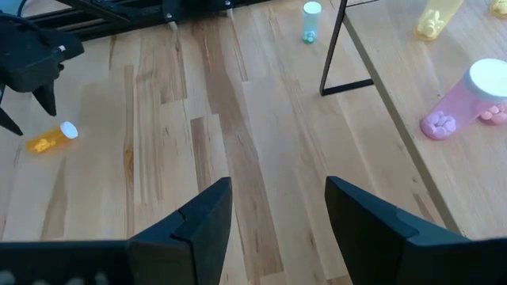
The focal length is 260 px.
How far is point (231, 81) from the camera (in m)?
0.41
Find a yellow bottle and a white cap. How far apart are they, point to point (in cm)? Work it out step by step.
Yellow bottle: pixel (55, 138), depth ≈ 37.4 cm
White cap: pixel (67, 127), depth ≈ 37.5 cm
Offset in the image plane ≈ 2.3 cm
Depth offset = 37.5 - 37.4 = 0.1 cm
Distance = √(offset in the image plane² + depth offset²) = √(2.3² + 0.1²) = 2.3 cm
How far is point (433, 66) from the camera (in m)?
0.22
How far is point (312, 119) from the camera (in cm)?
37.1
